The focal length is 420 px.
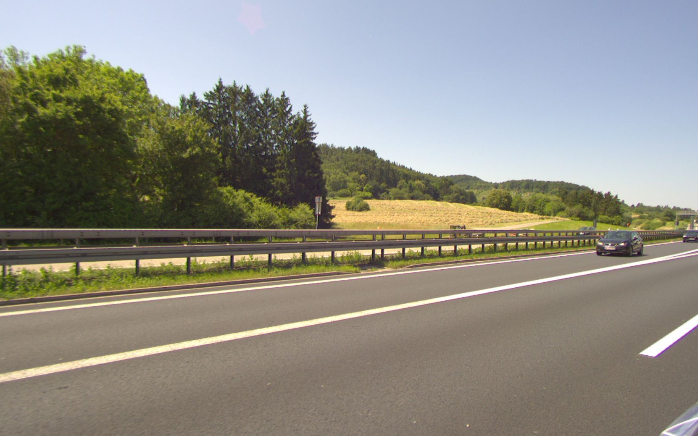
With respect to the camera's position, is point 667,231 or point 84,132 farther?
point 667,231

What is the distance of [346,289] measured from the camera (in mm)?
9886

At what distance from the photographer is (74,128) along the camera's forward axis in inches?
936

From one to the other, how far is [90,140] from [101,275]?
17.7m

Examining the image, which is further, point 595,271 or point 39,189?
point 39,189

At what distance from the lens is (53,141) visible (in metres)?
22.3

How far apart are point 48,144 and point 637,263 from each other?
29.9 m

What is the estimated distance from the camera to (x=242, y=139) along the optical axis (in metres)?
56.6

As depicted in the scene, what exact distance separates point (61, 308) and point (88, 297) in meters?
1.30

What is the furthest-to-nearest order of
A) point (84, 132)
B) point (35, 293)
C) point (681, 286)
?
point (84, 132)
point (681, 286)
point (35, 293)

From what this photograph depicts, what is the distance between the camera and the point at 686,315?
7.24 m

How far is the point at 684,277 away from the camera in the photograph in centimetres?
1283

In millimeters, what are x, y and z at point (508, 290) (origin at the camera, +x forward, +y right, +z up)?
(9848, 3751, -1651)

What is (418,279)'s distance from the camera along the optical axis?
11.8m

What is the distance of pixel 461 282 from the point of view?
11.3 m

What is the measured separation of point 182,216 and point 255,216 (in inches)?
203

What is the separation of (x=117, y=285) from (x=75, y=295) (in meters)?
0.94

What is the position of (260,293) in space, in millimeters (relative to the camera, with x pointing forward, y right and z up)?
(9333, -1994, -1634)

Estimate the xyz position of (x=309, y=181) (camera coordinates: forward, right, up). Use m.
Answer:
(59.50, -5.70, 4.99)

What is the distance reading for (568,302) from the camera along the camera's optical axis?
832cm

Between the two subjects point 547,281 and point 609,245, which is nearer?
point 547,281

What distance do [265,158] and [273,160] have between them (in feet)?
11.1

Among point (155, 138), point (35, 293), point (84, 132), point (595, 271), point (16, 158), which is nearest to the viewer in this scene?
point (35, 293)
